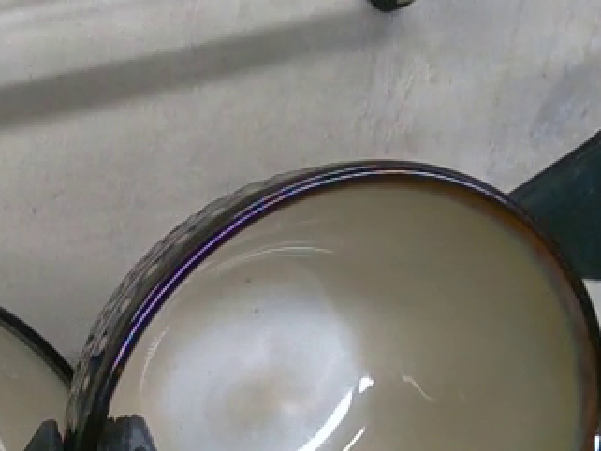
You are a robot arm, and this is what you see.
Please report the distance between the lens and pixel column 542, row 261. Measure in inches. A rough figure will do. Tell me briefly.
7 in.
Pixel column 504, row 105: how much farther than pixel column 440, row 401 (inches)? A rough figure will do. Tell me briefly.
Roughly 7 in.
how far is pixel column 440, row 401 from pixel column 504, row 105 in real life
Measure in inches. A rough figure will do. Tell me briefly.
Close to 8 in.
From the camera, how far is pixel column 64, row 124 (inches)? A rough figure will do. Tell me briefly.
Maybe 10 in.
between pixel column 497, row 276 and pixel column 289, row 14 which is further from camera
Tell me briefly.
Pixel column 289, row 14.
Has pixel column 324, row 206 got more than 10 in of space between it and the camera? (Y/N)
N.
